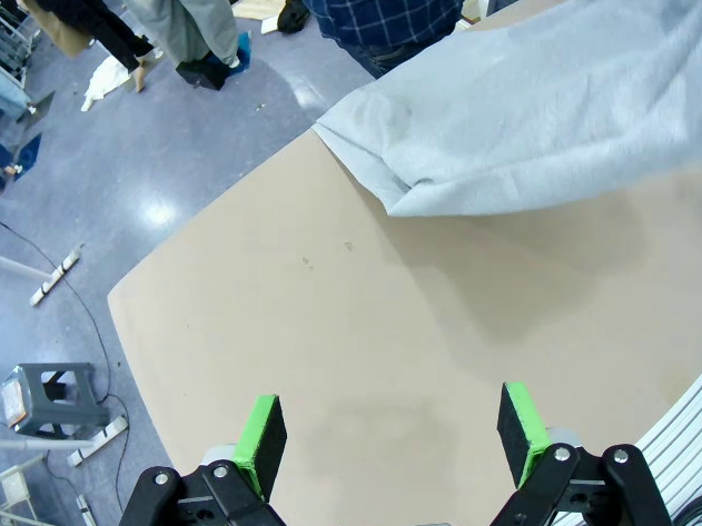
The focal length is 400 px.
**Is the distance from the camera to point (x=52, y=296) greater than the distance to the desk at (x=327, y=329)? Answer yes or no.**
Yes

